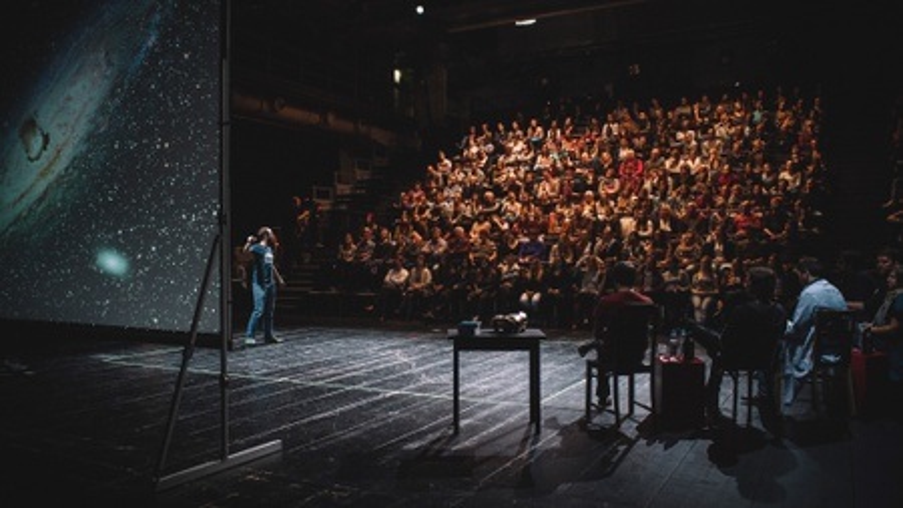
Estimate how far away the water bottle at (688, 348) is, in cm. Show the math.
Edges: (686, 331), (688, 361)
True span ≈ 20.3 cm
Span in pixels = √((688 − 686)² + (361 − 331)²) = 30 px
Focal length ≈ 610 px
Depth = focal length × true span / span in pixels = 610 × 20.3 / 30 = 412.8 cm
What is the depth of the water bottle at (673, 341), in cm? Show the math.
Edges: (677, 328), (671, 357)
True span ≈ 21.3 cm
Span in pixels = √((677 − 671)² + (357 − 328)²) = 30 px
Depth = focal length × true span / span in pixels = 610 × 21.3 / 30 = 433.1 cm
